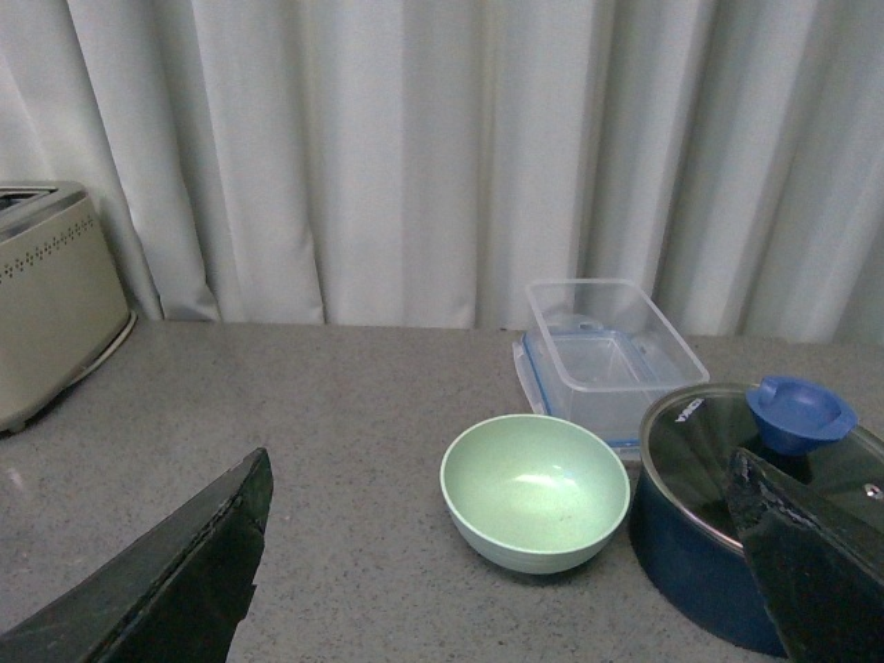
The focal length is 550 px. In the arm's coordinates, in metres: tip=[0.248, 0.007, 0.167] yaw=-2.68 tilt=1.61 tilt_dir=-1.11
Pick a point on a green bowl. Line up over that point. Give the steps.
Green bowl: pixel (535, 489)
Where the gripper would land: below the image
Gap right in the image ≈ 0.059 m
Gap up in the image ≈ 0.255 m
Image right, in the arm's axes = (cos(yaw), sin(yaw)) = (cos(-2.68), sin(-2.68)) = (-0.895, -0.445)
Image up, in the arm's axes = (-sin(yaw), cos(yaw)) = (0.445, -0.895)
Move = gap right × image right + gap up × image up = 0.059 × (-0.895, -0.445) + 0.255 × (0.445, -0.895) = (0.061, -0.254) m
Target = tip + move = (0.248, 0.007) + (0.061, -0.254) = (0.309, -0.247) m
Distance to move = √(0.061² + (-0.254)²) = 0.261 m
Lined up before moving (within 0.02 m)? 0.261 ≥ 0.02, so no
